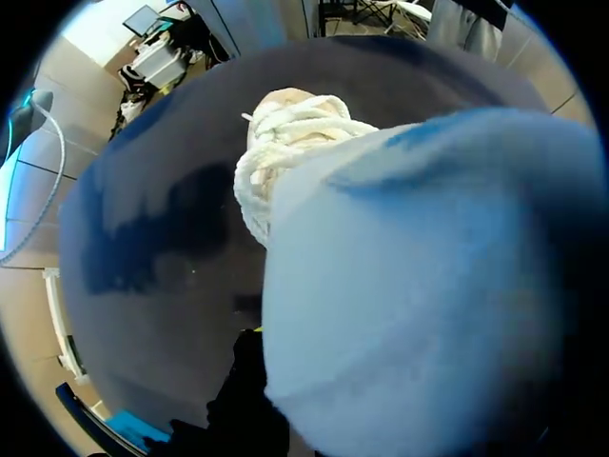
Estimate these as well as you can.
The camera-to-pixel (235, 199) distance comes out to 18.8 cm.
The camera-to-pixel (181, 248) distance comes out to 19.2 cm.
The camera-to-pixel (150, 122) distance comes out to 22.5 cm.
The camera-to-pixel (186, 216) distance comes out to 19.5 cm.
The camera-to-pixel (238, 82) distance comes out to 20.6 cm.
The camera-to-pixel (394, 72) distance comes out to 18.0 cm.
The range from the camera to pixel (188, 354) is 18.1 cm.
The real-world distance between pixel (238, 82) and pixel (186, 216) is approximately 19.0 cm.
